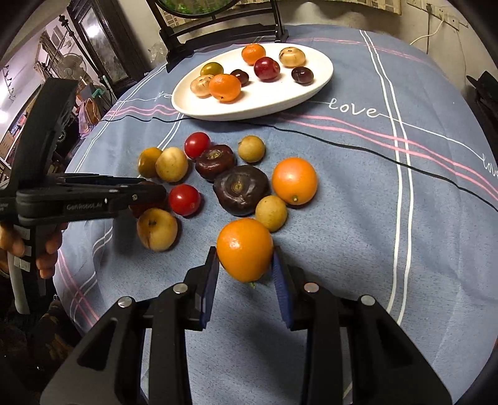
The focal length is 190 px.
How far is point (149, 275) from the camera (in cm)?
16.1
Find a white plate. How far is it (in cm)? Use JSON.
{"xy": [260, 97], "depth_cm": 23.7}
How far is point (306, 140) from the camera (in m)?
0.18
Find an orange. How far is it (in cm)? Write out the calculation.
Location: (244, 244)
Opposite edges: (224, 227), (267, 270)
Size in pixels = sqrt((267 - 224)^2 + (270 - 227)^2) = 61 px
Real size ≈ 3.6 cm
Distance = focal length * real size / size in pixels = 190 * 3.6 / 61 = 11.2 cm
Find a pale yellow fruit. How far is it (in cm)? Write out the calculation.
Location: (272, 208)
Opposite edges: (259, 201), (284, 222)
Size in pixels = sqrt((284 - 259)^2 + (222 - 201)^2) = 33 px
Real size ≈ 2.5 cm
Distance = focal length * real size / size in pixels = 190 * 2.5 / 33 = 14.4 cm
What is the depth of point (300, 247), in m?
0.14
